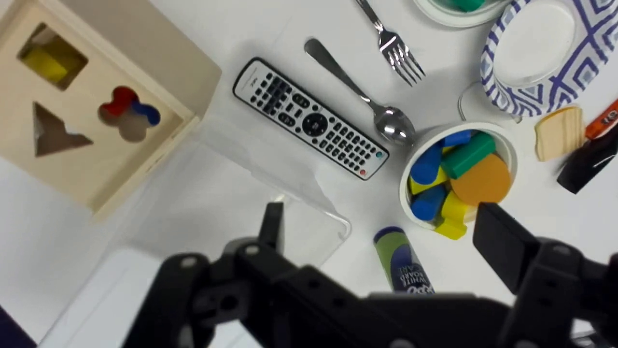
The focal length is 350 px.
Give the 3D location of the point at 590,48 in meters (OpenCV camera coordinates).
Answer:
(0.331, -0.151, 0.421)

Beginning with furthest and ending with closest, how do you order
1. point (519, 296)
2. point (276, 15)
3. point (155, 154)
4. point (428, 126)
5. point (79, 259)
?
point (79, 259) → point (428, 126) → point (276, 15) → point (155, 154) → point (519, 296)

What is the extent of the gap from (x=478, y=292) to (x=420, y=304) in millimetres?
638

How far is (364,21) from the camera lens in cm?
38.6

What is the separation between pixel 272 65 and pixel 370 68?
0.114 m

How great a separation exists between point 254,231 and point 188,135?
25.3 cm

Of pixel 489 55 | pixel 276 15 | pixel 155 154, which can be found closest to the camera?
pixel 155 154

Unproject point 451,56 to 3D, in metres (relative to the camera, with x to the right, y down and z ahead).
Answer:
(0.164, -0.140, 0.417)

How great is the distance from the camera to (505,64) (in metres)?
0.425

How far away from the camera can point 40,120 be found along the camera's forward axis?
26.6 centimetres

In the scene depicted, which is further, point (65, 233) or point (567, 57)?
point (65, 233)

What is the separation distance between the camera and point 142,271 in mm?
310

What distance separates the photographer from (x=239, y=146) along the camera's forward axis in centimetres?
40.8

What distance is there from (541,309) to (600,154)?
0.532 meters

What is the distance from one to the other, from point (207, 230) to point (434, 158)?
1.035 ft

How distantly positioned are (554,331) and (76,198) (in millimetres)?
323

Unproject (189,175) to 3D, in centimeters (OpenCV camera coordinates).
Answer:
(-15.5, -0.1, 45.1)

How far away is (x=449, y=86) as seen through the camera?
1.430 ft

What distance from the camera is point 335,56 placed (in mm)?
402

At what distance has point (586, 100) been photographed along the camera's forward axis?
465mm

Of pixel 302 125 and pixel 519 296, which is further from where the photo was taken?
pixel 302 125

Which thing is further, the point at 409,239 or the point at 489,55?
the point at 409,239

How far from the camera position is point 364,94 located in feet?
1.393
